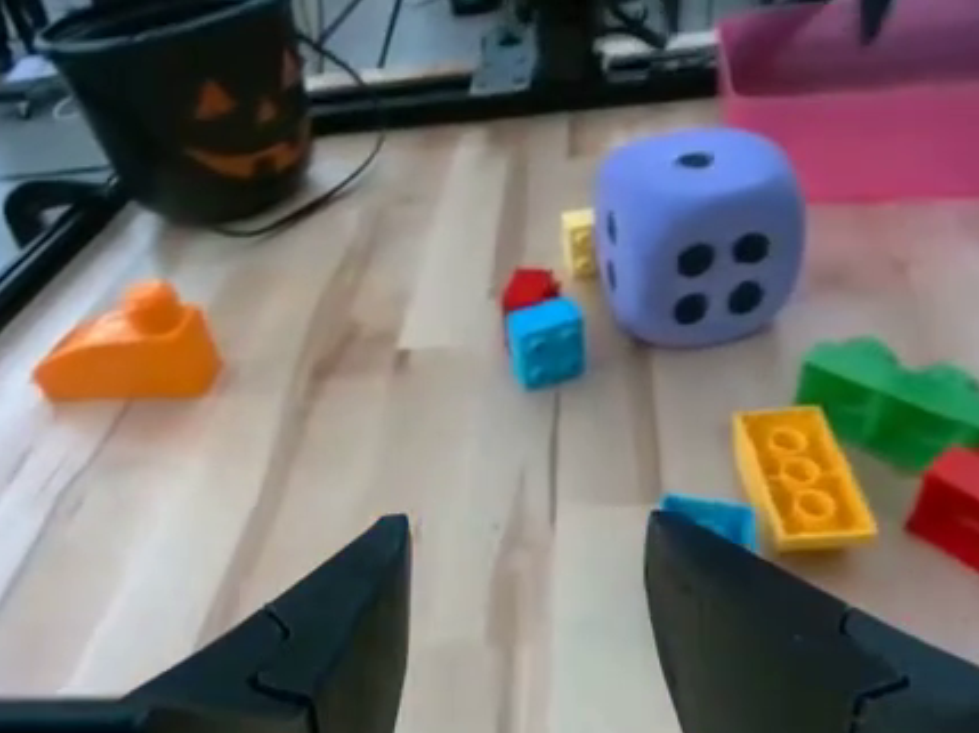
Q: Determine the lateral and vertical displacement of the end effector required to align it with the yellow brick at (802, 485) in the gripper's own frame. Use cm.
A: To center the yellow brick at (802, 485) on the tool axis, the gripper moves 10.7 cm right and 5.6 cm down.
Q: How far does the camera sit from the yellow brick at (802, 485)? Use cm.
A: From where the picture was taken, the yellow brick at (802, 485) is about 25.6 cm away.
